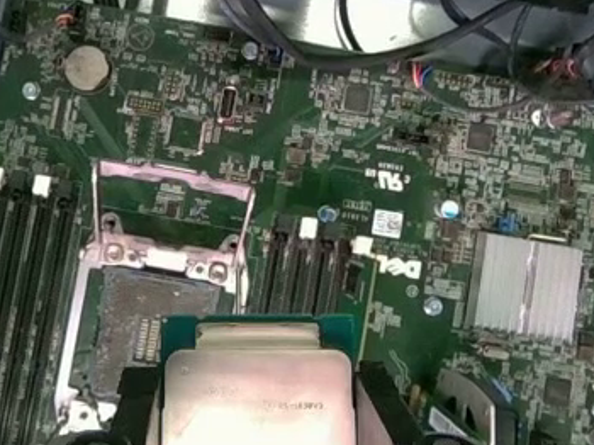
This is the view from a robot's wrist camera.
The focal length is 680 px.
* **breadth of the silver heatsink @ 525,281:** 4.7 centimetres.
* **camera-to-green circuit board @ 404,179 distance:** 30.4 centimetres.
